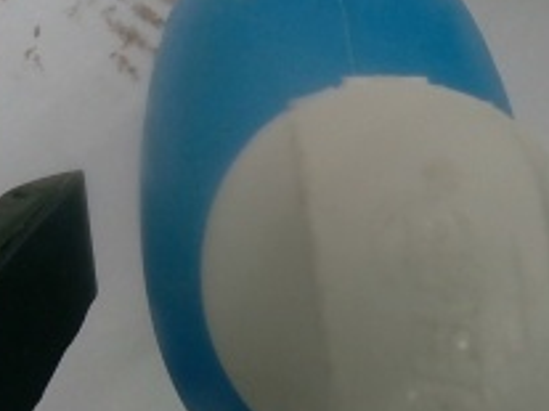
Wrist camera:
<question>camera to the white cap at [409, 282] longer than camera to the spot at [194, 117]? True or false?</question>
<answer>false</answer>
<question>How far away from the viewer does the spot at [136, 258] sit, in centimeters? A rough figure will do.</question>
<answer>23 centimeters</answer>
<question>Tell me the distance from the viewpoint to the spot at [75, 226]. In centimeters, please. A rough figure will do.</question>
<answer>10 centimeters</answer>
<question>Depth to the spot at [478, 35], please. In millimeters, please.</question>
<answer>233 millimeters</answer>
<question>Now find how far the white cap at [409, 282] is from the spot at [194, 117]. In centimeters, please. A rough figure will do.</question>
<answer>4 centimeters</answer>
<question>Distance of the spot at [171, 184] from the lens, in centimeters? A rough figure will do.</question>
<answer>7 centimeters</answer>
